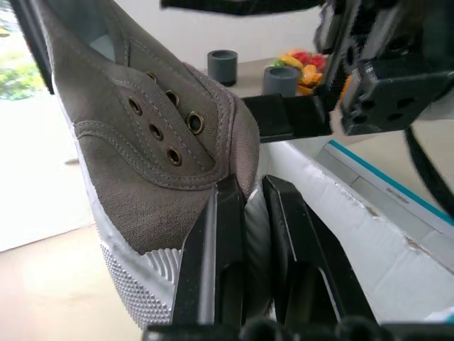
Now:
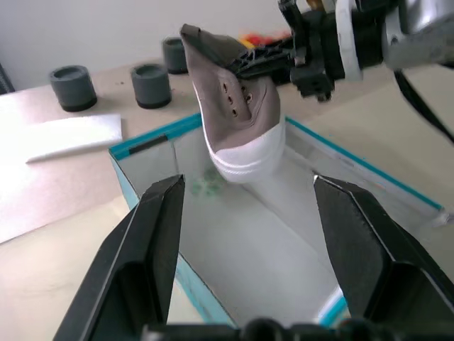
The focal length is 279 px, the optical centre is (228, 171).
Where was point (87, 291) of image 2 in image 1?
on the gripper
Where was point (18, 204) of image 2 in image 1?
[50, 206]
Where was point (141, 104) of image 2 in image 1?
hidden
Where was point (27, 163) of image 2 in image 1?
[64, 164]
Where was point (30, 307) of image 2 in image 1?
[45, 320]
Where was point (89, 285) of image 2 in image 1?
on the gripper
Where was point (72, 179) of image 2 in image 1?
hidden
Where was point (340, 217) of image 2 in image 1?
on the gripper
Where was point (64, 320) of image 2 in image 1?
on the gripper
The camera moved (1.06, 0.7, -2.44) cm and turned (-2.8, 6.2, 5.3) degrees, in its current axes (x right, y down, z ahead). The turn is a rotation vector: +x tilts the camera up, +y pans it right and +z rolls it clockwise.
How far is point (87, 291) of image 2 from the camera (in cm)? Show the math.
Match in image 1: it moves with the camera, so can't triangulate
Estimated depth ≈ 5.8 cm
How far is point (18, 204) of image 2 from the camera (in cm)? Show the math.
Match in image 1: (50, 206)
Lens distortion: too large to triangulate
Estimated depth ≈ 32.3 cm
